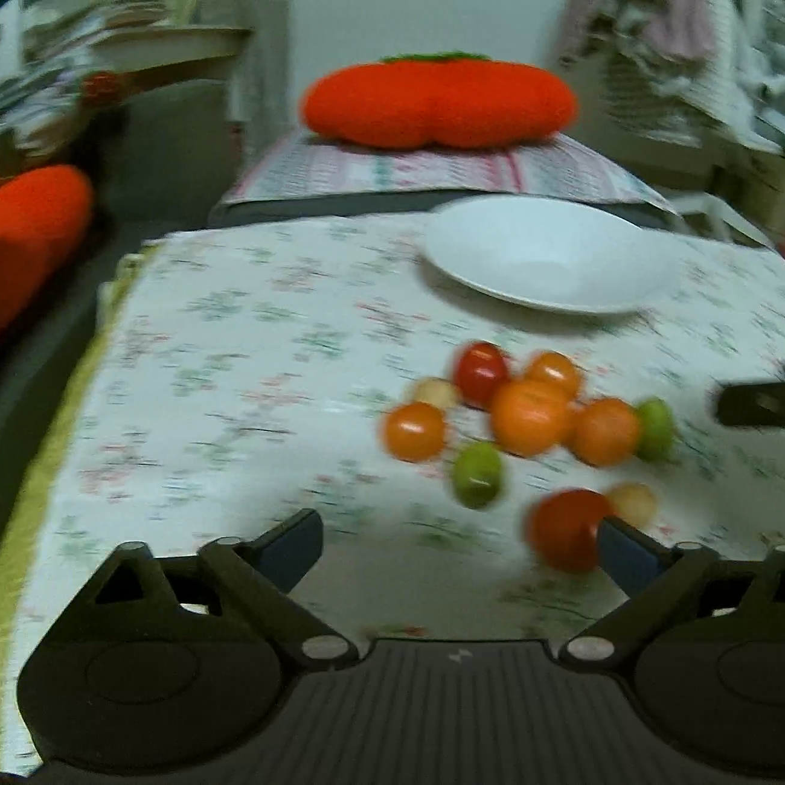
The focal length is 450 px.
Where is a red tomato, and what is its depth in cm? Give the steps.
Pixel: (480, 374)
Endpoints: (462, 397), (498, 348)
Span in pixels = √((498 - 462)² + (397 - 348)²) = 61 px
Physical span ≈ 3.3 cm
Depth = focal length × physical span / span in pixels = 450 × 3.3 / 61 = 24.3 cm
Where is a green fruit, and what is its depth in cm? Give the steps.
Pixel: (477, 470)
Endpoints: (477, 441), (477, 509)
Span in pixels = 509 - 441 = 68 px
Physical span ≈ 3.2 cm
Depth = focal length × physical span / span in pixels = 450 × 3.2 / 68 = 21.2 cm
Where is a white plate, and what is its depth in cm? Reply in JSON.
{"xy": [551, 255], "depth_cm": 38.7}
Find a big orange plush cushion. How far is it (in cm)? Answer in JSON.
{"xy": [400, 104], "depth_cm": 39.6}
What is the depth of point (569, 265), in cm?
37.8
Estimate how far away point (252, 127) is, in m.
1.39
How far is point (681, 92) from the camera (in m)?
0.81
